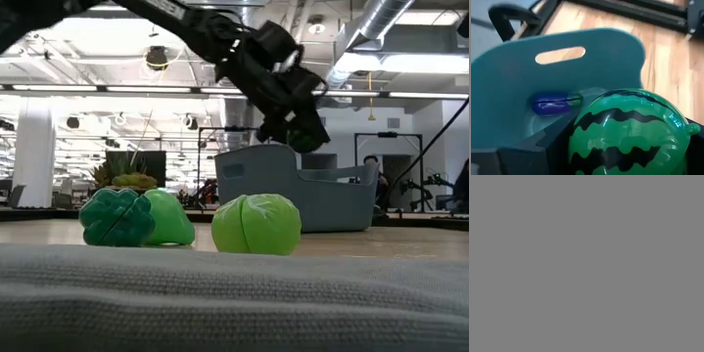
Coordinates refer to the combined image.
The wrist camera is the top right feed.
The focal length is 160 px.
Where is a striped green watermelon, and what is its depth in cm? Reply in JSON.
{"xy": [628, 131], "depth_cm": 6.5}
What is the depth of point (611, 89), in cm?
26.4
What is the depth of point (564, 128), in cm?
7.7
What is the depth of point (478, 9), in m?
1.53
